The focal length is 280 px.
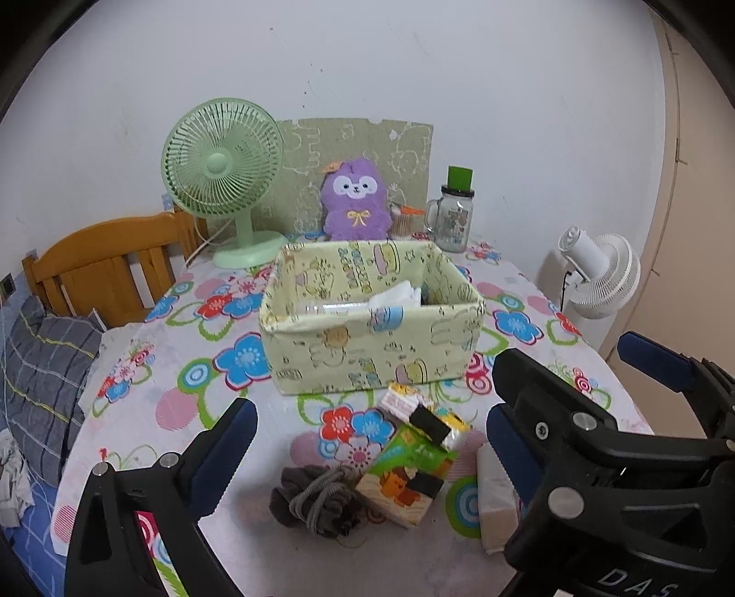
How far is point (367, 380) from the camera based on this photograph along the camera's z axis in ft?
0.878

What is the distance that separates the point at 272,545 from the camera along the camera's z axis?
151 mm

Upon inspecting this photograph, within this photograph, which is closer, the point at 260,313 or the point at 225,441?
the point at 225,441

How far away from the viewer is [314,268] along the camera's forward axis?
0.348 meters

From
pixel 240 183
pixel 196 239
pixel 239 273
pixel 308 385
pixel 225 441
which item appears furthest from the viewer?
pixel 196 239

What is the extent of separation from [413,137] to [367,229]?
0.277 m

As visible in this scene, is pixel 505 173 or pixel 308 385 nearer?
pixel 308 385

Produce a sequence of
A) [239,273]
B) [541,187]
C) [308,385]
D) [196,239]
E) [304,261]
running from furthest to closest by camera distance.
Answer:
[541,187] → [196,239] → [239,273] → [304,261] → [308,385]

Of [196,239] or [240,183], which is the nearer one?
[240,183]

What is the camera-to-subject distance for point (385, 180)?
62.6 centimetres

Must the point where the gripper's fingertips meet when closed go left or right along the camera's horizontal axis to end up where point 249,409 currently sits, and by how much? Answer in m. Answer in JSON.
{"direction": "left", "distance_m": 0.047}

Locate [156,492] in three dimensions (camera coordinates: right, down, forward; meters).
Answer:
(-0.057, 0.045, 0.048)

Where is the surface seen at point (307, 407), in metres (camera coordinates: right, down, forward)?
(-0.061, 0.084, 0.263)

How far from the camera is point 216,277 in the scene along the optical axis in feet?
1.560

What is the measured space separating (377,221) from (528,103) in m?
0.572

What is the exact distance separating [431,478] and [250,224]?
556 mm

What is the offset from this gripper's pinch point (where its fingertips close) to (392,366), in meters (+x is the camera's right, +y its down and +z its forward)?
(0.021, 0.007, 0.129)

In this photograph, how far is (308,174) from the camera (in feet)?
1.940

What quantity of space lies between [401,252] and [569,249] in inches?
23.43

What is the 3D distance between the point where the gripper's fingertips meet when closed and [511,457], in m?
0.074

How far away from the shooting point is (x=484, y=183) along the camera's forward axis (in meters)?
0.648

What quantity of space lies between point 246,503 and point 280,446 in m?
0.064

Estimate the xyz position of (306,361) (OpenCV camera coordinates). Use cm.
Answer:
(-5.5, 3.5, 23.6)

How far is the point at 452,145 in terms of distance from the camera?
0.585 m

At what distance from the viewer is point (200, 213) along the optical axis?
409 millimetres

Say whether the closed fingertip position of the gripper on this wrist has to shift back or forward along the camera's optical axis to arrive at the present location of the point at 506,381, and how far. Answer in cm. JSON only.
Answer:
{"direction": "back", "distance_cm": 3.9}

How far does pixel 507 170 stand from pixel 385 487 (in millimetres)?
791
